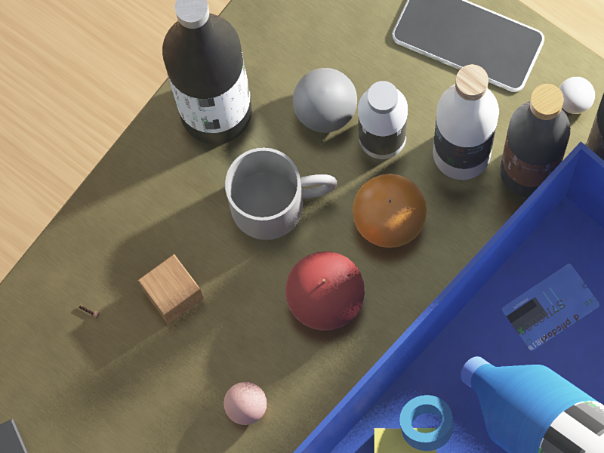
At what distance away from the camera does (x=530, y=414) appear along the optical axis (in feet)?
6.23

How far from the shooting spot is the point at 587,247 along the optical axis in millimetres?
2105

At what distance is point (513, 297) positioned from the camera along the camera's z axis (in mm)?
2095

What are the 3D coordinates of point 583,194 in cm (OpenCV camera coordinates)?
(28.3, -3.2, 206.7)

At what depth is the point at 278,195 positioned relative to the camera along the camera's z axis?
6.987 feet

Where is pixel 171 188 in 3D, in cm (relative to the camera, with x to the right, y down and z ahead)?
(-13.5, -4.0, 214.0)

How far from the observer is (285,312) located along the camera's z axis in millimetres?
2102

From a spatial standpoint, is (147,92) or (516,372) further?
(147,92)

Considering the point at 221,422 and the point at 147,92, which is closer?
the point at 221,422

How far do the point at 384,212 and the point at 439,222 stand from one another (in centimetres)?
8.8

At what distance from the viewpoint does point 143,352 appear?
209.6 cm

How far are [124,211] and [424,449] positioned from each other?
1.317 ft

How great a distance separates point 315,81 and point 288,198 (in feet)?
0.41

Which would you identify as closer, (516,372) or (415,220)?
(516,372)

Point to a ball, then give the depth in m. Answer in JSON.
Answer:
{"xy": [325, 100], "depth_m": 2.090}

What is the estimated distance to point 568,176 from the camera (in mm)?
2029

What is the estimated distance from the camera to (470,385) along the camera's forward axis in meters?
2.01

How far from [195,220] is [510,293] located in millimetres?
332
